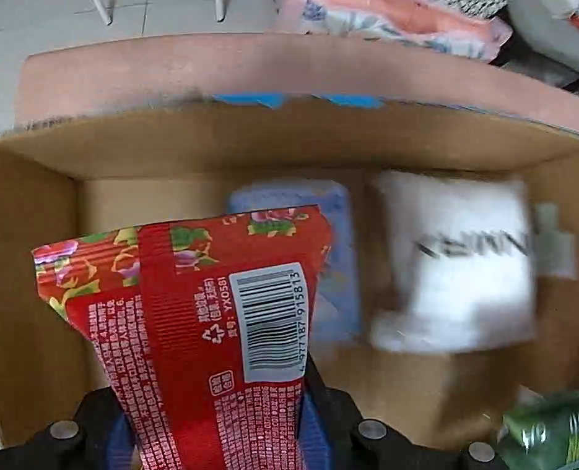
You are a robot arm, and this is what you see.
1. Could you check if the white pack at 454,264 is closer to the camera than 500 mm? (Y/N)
Y
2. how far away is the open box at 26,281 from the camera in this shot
166 mm
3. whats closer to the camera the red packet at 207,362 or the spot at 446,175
The red packet at 207,362
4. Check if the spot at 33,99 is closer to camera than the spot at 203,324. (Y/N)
N
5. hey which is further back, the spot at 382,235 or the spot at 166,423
The spot at 382,235
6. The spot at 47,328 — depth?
183 mm
